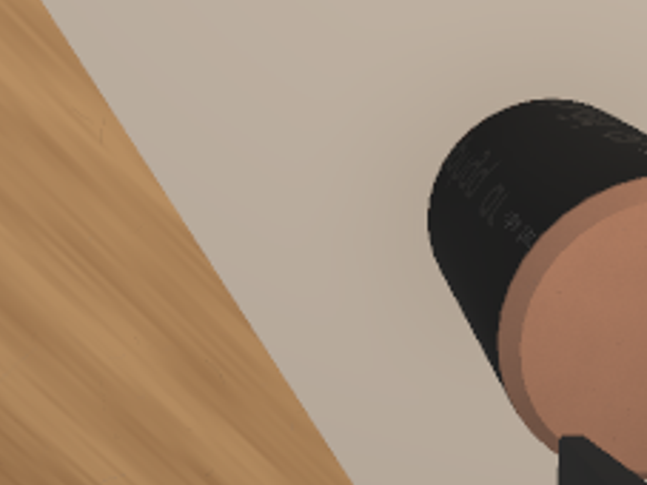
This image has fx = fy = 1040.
Which is the more distant of the surface at [497, 106] and the can at [622, 286]? Reply in plain English. That would be the surface at [497, 106].
Would you say the surface at [323, 278] sits under 140 mm away from the camera? Reply YES or NO. NO
The surface at [520, 295] is how far from the camera? Reply in plain English. About 231 mm from the camera.
How far would I have to move to get from the can at [622, 286] to the surface at [326, 312] in a straight line? Reply in plain English. Estimated: 133 mm.
The surface at [369, 358]: more than 140 mm from the lens or not? Reply YES or NO. YES
Of the two, the surface at [625, 189] and the surface at [326, 312], which one is farther back? Reply in plain English. The surface at [326, 312] is the more distant one.
